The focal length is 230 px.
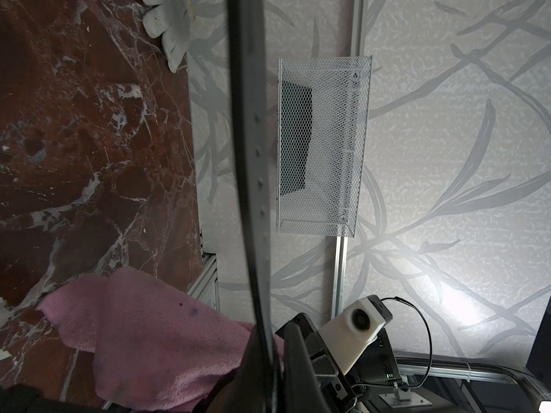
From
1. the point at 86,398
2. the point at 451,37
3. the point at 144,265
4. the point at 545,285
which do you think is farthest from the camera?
the point at 545,285

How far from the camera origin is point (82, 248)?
0.267m

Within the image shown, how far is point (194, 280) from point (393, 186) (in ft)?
1.800

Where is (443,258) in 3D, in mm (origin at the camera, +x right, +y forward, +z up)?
(458, 632, -134)

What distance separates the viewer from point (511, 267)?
0.616 metres

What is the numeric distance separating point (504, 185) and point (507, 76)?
0.236 meters

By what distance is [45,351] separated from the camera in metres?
0.231

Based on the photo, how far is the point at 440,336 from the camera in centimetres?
69.1

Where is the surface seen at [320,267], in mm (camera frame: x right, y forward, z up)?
(131, 675, -165)

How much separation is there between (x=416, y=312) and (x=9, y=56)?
89.9 centimetres

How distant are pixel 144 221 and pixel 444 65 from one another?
692 millimetres

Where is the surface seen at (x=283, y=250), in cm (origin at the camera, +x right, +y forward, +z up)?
(2.2, 67.5, -12.0)

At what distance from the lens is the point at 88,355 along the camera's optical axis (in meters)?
0.279

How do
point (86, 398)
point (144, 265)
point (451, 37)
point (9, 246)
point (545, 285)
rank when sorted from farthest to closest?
point (545, 285), point (451, 37), point (144, 265), point (86, 398), point (9, 246)

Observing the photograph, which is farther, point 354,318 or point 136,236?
point 136,236

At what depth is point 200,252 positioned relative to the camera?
0.595 metres

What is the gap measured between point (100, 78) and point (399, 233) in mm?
684

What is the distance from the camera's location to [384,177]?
597mm

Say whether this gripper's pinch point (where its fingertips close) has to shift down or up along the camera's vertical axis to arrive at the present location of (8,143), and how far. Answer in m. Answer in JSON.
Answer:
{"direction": "up", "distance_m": 0.100}

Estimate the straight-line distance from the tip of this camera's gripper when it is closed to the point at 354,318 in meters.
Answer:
0.191

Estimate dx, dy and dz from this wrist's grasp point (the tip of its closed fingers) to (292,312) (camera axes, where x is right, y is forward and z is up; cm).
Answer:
(5.2, 62.8, -25.9)

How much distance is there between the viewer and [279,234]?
66.4 centimetres

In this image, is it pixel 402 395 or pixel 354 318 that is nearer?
pixel 354 318

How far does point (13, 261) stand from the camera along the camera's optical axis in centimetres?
20.3

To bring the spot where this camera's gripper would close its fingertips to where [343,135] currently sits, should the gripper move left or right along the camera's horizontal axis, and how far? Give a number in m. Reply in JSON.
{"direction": "right", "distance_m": 0.162}

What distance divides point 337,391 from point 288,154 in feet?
1.277

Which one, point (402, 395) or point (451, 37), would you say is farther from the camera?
point (402, 395)
